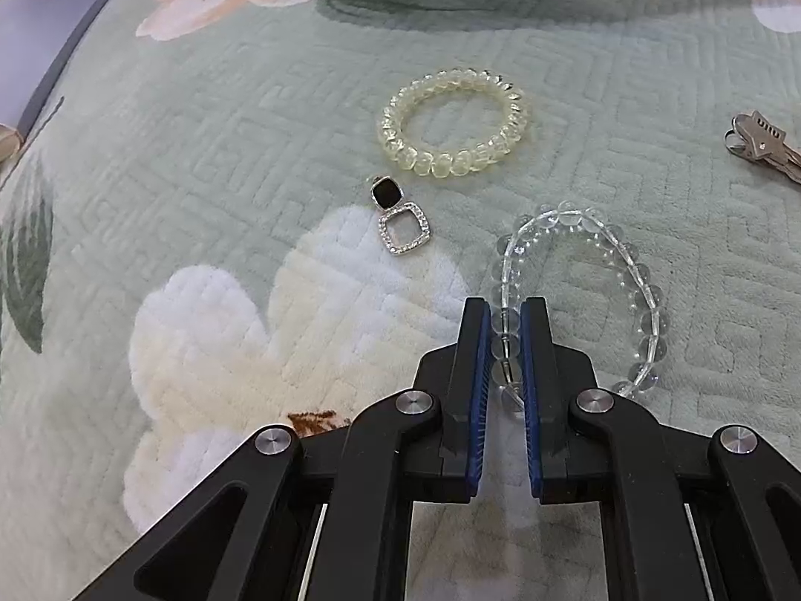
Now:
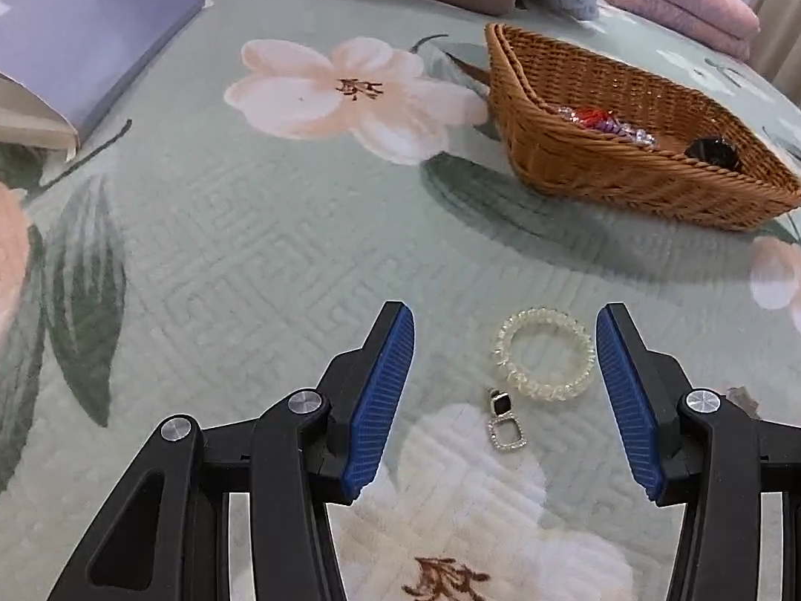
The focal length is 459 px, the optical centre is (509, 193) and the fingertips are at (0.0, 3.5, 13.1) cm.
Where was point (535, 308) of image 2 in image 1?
[433, 74]
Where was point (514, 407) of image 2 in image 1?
[408, 193]
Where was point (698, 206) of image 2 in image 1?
out of view
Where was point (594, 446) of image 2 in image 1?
[533, 226]
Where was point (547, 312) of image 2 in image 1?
[450, 74]
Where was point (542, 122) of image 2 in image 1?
out of view
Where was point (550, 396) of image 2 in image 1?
[457, 169]
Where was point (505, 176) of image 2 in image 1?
out of view
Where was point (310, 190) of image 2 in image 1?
[204, 63]
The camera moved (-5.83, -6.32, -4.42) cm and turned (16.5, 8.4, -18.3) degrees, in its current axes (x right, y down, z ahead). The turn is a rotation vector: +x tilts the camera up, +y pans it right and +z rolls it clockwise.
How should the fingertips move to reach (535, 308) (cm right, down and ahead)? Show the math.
Same point in image 1: (433, 74)
Lens distortion: small
Without the rotation = (433, 74) rotated by (-16.5, -8.4, 18.3) degrees = (387, 177)
Disparity in x = 387 - 535 = -148 px
Pixels from centre = 387 - 509 = -122 px
Depth = (focal length × move right - pixels from centre × move ahead) / disparity = (459 × (-5.83) - (-122) × (-4.42)) / (-148) = (-2675.97 - 539.24) / (-148) = -3215.21 / (-148) = 21.7 cm
Right of the camera ≈ 1.3 cm
Down from the camera ≈ 5.6 cm
Offset = (right, down, depth) - fingertips = (1.3, 5.6, 21.7) - (0.0, 3.5, 13.1) = (1.3, 2.1, 8.6) cm
Between the fingers? no
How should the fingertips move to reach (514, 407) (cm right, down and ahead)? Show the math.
Same point in image 1: (408, 193)
Lens distortion: large, but it has little effect on this depth
Without the rotation = (408, 193) rotated by (-16.5, -8.4, 18.3) degrees = (314, 283)
Disparity in x = 314 - 514 = -200 px
Pixels from centre = 314 - 509 = -195 px
Depth = (focal length × move right - pixels from centre × move ahead) / disparity = (459 × (-5.83) - (-195) × (-4.42)) / (-200) = (-2675.97 - 861.9) / (-200) = -3537.87 / (-200) = 17.7 cm
Right of the camera ≈ 0.2 cm
Down from the camera ≈ 8.9 cm
Offset = (right, down, depth) - fingertips = (0.2, 8.9, 17.7) - (0.0, 3.5, 13.1) = (0.2, 5.4, 4.6) cm
Between the fingers? no
